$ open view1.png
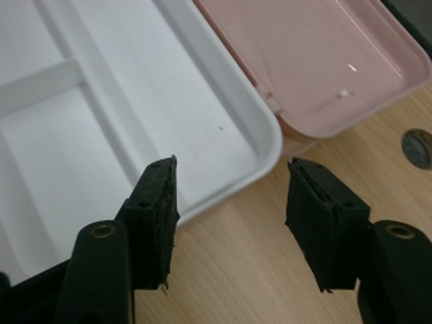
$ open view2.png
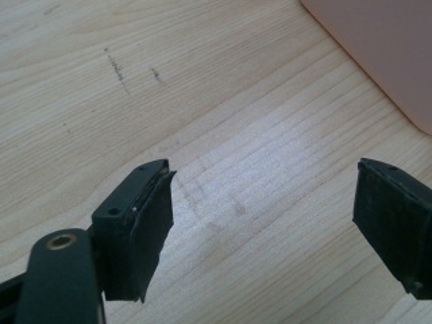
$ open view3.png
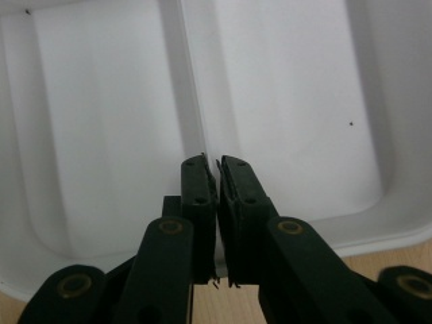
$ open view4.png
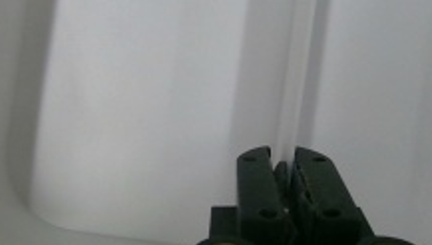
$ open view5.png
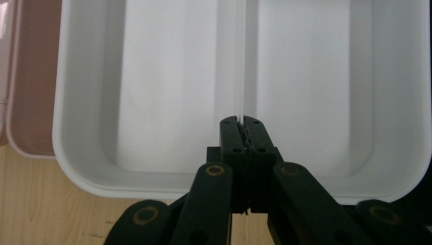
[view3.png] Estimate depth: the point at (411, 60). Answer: ~6.7 inches
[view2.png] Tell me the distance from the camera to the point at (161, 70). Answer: ~7.5 inches
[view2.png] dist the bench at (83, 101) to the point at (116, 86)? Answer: ~0.9 inches
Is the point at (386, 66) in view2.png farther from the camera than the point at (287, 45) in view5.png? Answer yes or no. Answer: No
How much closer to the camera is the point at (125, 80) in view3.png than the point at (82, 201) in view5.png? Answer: 4.8 inches
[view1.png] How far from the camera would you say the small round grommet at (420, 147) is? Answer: ~13.3 inches
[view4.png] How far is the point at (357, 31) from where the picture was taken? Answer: ~7.5 inches
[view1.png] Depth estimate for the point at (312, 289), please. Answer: ~10.3 inches
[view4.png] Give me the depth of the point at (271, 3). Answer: ~7.5 inches
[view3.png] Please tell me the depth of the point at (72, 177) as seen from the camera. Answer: ~7.0 inches
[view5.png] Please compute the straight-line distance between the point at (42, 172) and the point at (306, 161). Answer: ~13.7 inches
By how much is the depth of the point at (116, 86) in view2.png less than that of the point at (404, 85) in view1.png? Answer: 1.8 inches
